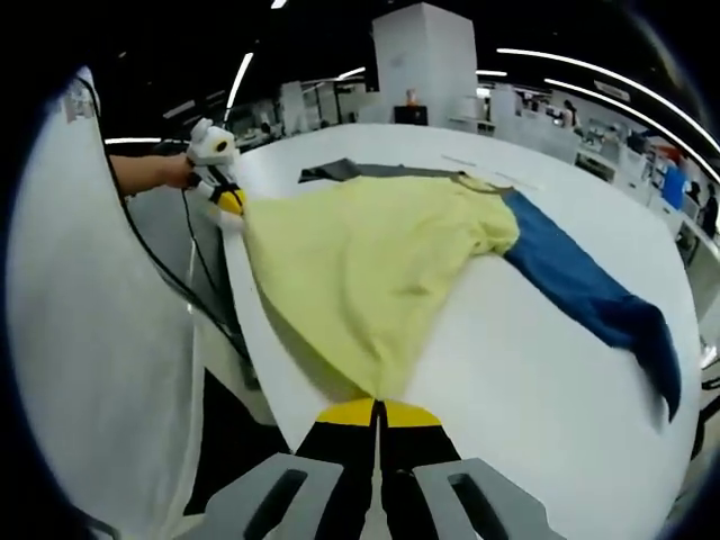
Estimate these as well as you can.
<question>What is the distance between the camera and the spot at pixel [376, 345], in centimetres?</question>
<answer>15.3 centimeters</answer>
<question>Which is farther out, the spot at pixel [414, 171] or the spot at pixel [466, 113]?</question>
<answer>the spot at pixel [466, 113]</answer>
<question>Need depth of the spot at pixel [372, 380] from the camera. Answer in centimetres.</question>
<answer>14.0 centimeters</answer>
